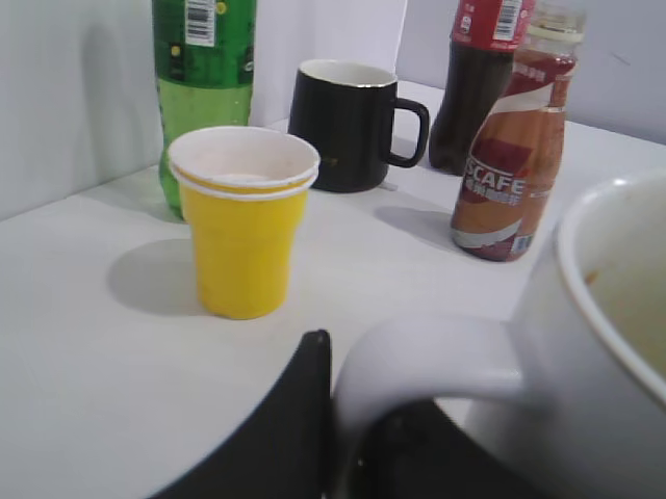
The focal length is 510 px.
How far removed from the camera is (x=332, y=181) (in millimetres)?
404

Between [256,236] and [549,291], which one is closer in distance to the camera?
[549,291]

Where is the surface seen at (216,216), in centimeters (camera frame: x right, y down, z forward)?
(-5.2, -0.7, 22.8)

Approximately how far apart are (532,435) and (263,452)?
44 mm

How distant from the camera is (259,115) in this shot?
0.518 meters

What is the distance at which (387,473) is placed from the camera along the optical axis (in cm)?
6.8

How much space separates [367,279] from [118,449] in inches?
6.47

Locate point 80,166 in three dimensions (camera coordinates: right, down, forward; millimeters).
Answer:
(-174, -45, 356)

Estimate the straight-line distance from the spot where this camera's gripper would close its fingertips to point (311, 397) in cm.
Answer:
3.4

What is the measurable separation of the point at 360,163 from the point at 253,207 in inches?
7.54

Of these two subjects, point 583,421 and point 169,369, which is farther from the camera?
point 169,369

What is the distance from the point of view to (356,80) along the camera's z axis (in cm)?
44.1

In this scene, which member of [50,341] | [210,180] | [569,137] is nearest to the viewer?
[210,180]

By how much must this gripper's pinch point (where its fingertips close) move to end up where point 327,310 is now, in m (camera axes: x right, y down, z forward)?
(-0.006, 0.012, 0.162)

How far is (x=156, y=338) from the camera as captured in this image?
0.249 metres

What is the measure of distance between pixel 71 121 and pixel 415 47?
1.756 ft

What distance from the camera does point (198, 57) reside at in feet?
0.946

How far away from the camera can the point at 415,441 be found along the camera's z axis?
0.245ft

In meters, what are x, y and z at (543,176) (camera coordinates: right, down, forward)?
(0.125, -0.033, 0.307)

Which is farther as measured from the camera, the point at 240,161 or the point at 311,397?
the point at 240,161

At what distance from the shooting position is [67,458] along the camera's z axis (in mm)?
191

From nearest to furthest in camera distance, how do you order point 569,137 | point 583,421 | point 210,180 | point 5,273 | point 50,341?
point 583,421 < point 210,180 < point 50,341 < point 5,273 < point 569,137

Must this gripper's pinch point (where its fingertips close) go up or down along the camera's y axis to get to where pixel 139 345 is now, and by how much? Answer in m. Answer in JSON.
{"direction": "down", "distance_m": 0.022}

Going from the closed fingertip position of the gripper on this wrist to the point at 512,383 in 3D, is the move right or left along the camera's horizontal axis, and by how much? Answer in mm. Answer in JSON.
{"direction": "right", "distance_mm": 24}

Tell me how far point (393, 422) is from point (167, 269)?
0.242 meters

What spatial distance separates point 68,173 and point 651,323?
1.140ft

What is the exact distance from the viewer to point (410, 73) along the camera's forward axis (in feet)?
2.501
